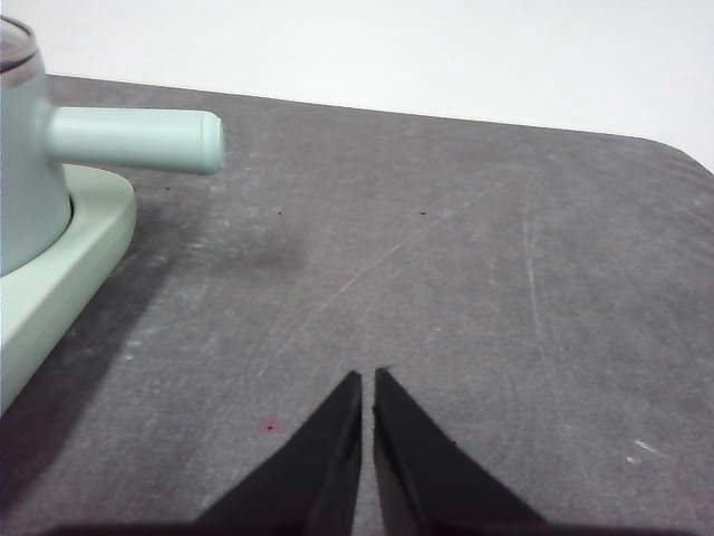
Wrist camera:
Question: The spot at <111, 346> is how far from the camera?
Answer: 28.2 centimeters

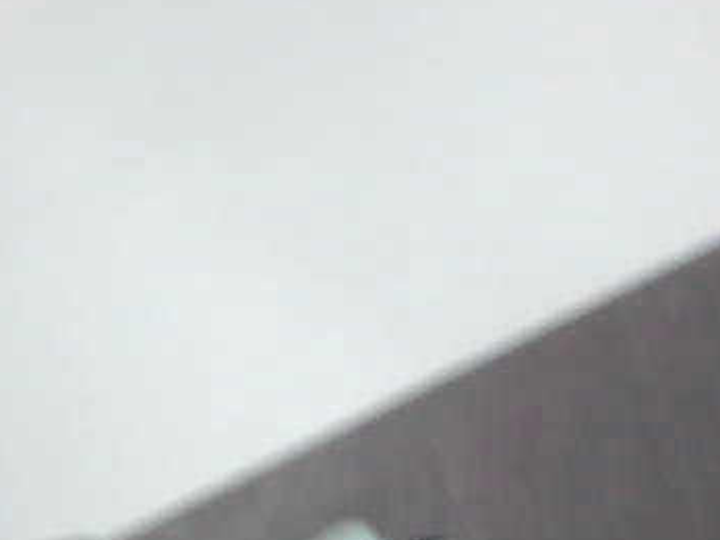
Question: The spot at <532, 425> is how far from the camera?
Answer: 59.2 centimeters

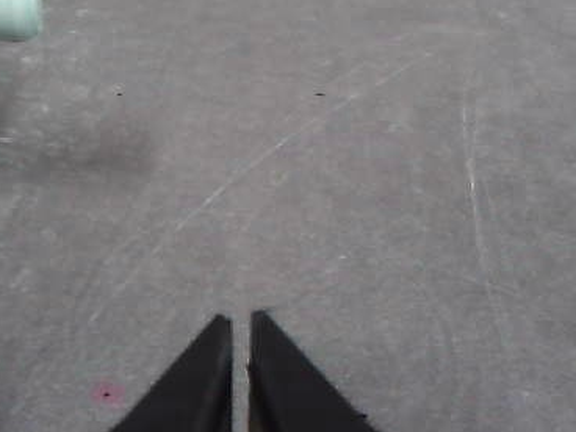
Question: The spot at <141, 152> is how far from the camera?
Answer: 37.2 centimeters

